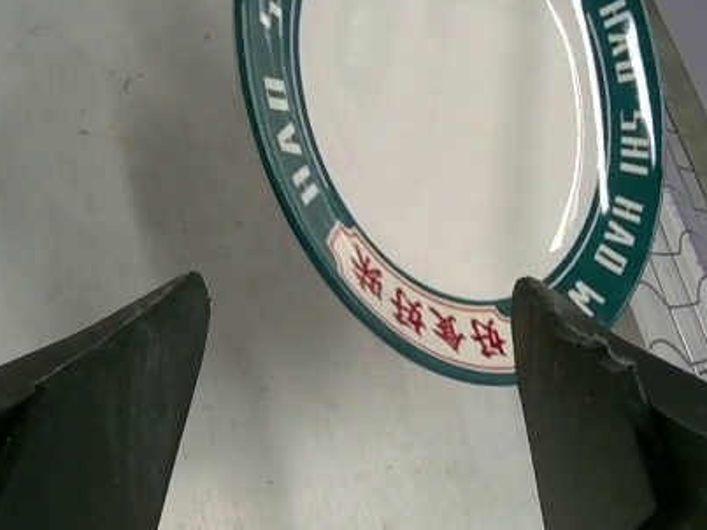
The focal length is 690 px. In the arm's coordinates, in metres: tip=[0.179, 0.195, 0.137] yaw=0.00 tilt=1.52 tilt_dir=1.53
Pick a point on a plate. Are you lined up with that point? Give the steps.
Plate: pixel (449, 83)
Going straight down, the gripper lands at: (111, 427)
Offset right in the picture ≈ 0.044 m
Offset up in the picture ≈ 0.102 m
Picture right, in the arm's axes = (cos(yaw), sin(yaw)) = (cos(0.00), sin(0.00)) = (1.000, 0.000)
Picture up, in the arm's axes = (-sin(yaw), cos(yaw)) = (0.000, 1.000)
Move = offset right × picture right + offset up × picture up = 0.044 × (1.000, 0.000) + 0.102 × (0.000, 1.000) = (0.044, 0.102) m
Goal = tip + move = (0.179, 0.195) + (0.044, 0.102) = (0.223, 0.297) m
Distance to move = √(0.044² + 0.102²) = 0.111 m
Lined up (within 0.02 m)? 0.111 ≥ 0.02, so no
